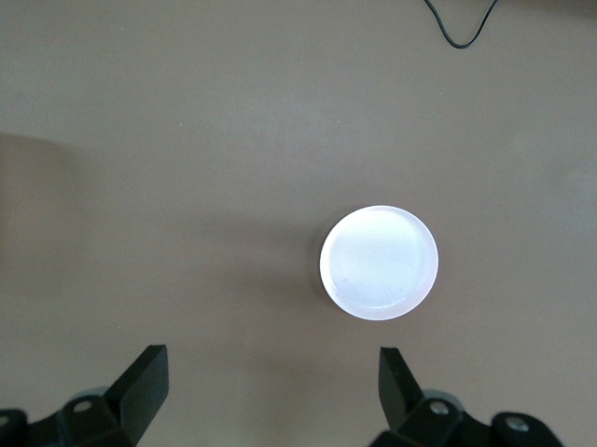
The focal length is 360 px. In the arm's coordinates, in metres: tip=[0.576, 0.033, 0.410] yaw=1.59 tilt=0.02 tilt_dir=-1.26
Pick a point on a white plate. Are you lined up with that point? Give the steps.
White plate: at (378, 263)
Where the gripper would land: (295, 230)
Error right in the picture: about 0.132 m
Error up in the picture: about -0.053 m
Picture right, in the arm's axes = (cos(yaw), sin(yaw)) = (cos(1.59), sin(1.59)) = (-0.019, 1.000)
Picture up, in the arm's axes = (-sin(yaw), cos(yaw)) = (-1.000, -0.019)
Move = error right * picture right + error up * picture up = 0.132 * (-0.019, 1.000) + (-0.053) * (-1.000, -0.019) = (0.050, 0.133) m
Target = tip + move = (0.576, 0.033) + (0.050, 0.133) = (0.626, 0.166) m
Distance to move = sqrt(0.050^2 + 0.133^2) = 0.142 m
Lined up (within 0.02 m)? 0.142 >= 0.02, so no
